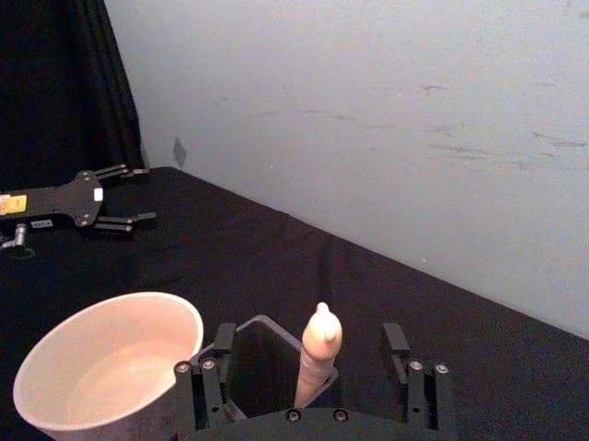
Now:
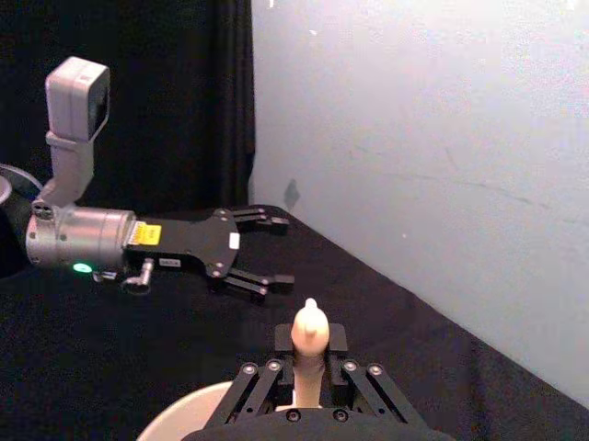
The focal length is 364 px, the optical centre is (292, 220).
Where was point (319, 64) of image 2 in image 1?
[170, 21]
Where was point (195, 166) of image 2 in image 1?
[79, 143]
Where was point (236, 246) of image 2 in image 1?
[101, 198]
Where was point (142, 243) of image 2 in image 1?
[9, 212]
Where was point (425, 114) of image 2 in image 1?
[261, 57]
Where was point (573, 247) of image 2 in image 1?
[374, 148]
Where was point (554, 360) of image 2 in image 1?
[381, 237]
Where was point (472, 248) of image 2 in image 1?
[317, 165]
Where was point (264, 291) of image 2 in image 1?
[129, 228]
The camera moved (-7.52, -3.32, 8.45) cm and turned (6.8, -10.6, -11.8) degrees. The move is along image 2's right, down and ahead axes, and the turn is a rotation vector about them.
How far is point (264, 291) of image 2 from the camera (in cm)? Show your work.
Match in image 1: (129, 228)
Lens distortion: small
With the camera's turn undone = (129, 228) rotated by (-6.8, 10.6, 11.8) degrees = (201, 244)
Shift in x = 201 - 264 = -63 px
Pixels from centre = 201 - 292 = -91 px
Depth = (focal length × move right - pixels from centre × move ahead) / shift = (364 × (-7.52) - (-91) × 8.45) / (-63) = (-2737.28 - (-768.95)) / (-63) = -1968.33 / (-63) = 31.2 cm
